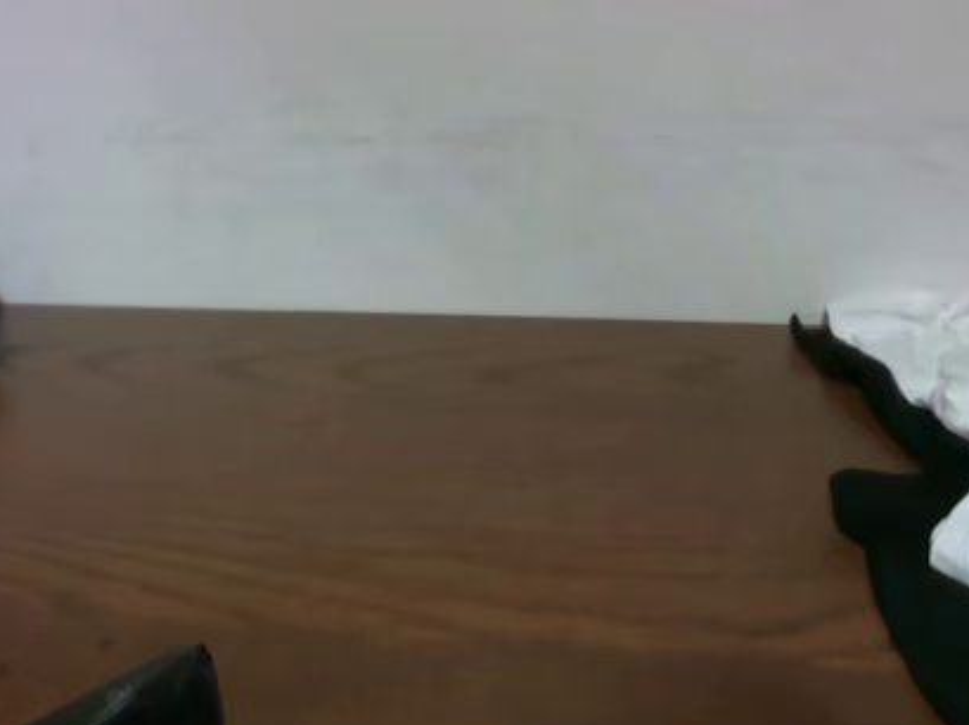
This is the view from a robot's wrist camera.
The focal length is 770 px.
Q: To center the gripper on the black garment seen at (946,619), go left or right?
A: Right
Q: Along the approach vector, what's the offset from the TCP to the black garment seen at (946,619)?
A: 193 mm
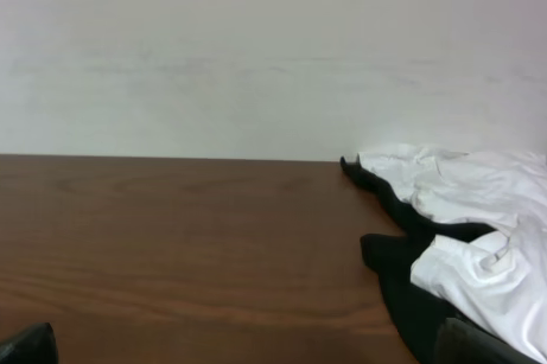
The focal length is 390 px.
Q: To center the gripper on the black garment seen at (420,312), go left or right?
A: Right
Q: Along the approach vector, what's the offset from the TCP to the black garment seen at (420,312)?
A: 190 mm
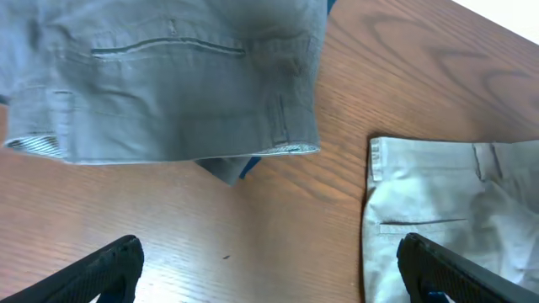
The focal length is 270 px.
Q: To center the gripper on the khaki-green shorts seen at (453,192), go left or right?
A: Right
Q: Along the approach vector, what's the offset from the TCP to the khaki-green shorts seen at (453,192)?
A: 238 mm
